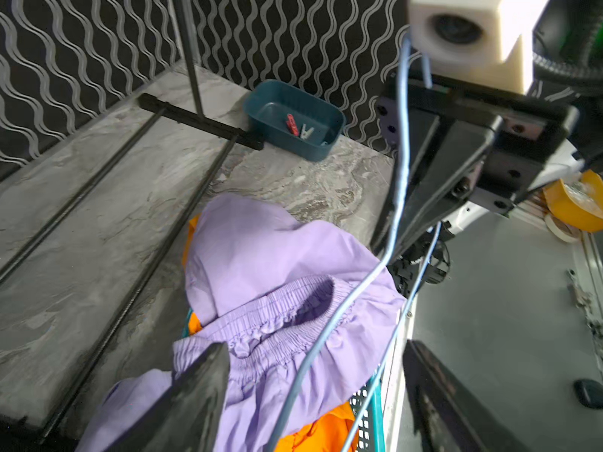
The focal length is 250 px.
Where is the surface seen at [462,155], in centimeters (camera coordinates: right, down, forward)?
(9.1, -3.7, 13.4)

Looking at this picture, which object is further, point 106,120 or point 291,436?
point 106,120

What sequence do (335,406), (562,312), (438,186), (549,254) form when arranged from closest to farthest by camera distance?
(438,186)
(335,406)
(562,312)
(549,254)

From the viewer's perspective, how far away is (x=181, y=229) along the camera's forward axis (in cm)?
51.1

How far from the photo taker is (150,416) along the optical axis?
66 millimetres

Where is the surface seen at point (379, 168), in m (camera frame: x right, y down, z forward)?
(0.217, -0.149, 0.673)

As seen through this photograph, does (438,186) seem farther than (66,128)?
No

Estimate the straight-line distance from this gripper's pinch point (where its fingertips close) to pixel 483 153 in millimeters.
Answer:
133

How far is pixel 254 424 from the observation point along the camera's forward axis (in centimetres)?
28.8

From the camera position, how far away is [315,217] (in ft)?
1.871

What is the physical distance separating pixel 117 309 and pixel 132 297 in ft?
0.104

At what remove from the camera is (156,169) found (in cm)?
56.3

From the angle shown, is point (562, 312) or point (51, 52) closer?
point (51, 52)

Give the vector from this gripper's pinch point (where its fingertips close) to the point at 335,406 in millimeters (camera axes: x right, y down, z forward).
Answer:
(37, 163, 222)

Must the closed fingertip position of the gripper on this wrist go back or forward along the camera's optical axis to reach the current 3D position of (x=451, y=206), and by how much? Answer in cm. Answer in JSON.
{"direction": "forward", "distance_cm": 5.4}

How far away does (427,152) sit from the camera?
152 millimetres

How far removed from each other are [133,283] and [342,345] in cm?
36.3

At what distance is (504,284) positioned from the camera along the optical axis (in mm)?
571

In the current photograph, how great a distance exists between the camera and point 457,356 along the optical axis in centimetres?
48.0

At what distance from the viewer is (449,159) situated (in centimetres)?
13.8

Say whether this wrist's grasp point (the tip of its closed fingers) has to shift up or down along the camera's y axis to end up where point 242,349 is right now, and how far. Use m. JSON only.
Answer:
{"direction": "down", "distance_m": 0.096}

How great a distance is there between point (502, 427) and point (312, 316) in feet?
1.047

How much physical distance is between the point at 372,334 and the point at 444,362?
0.254m

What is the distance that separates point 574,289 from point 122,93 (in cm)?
124.7

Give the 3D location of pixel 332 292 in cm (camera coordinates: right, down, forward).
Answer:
(4.3, 8.2, 34.1)

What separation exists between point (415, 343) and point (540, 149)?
13.1cm

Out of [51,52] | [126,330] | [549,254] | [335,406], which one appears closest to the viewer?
[335,406]
